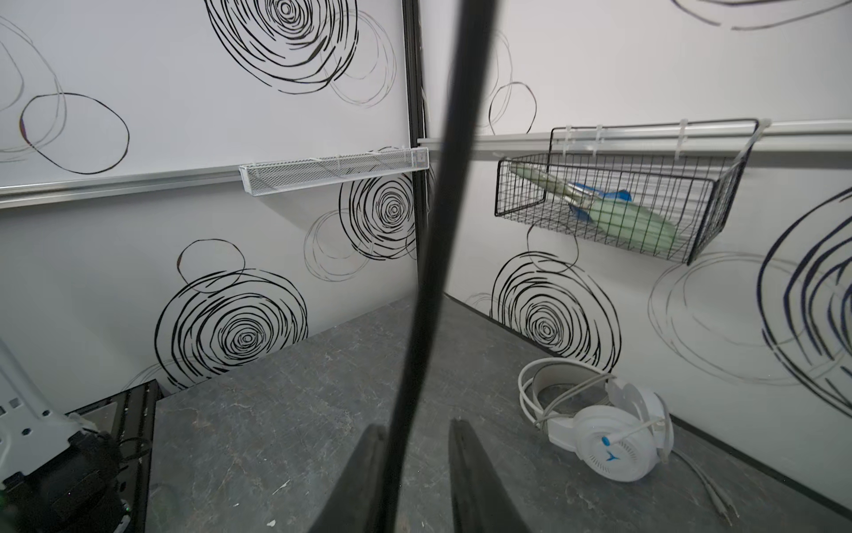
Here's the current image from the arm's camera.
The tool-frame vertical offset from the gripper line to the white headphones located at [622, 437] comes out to 10.6 in down.
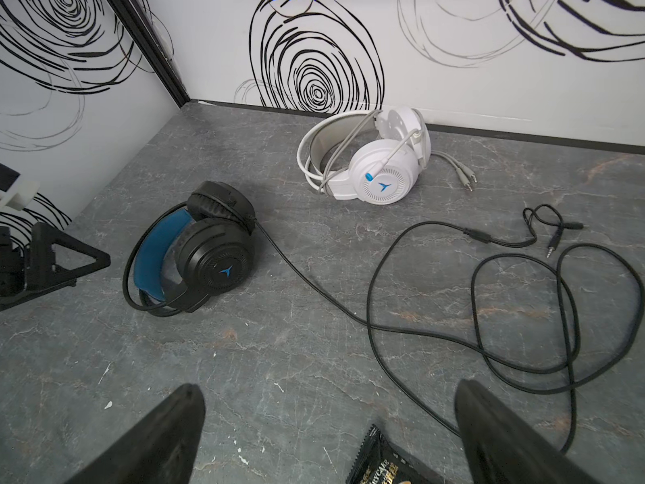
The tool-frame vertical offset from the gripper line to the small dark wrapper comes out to 8.0 in down.
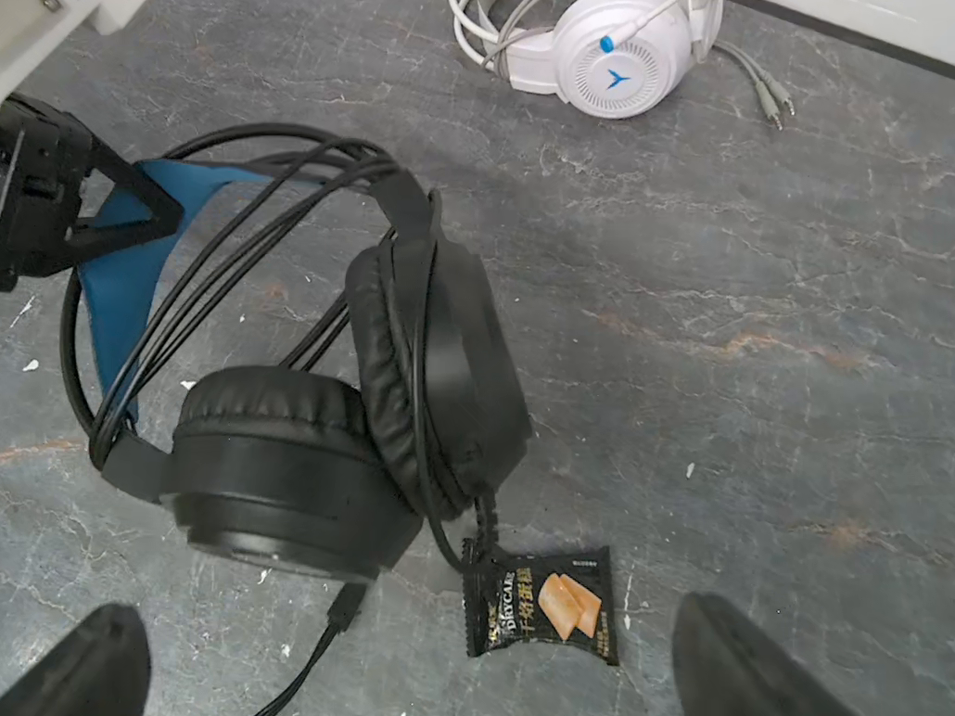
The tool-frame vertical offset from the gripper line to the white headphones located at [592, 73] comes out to 0.2 in up.
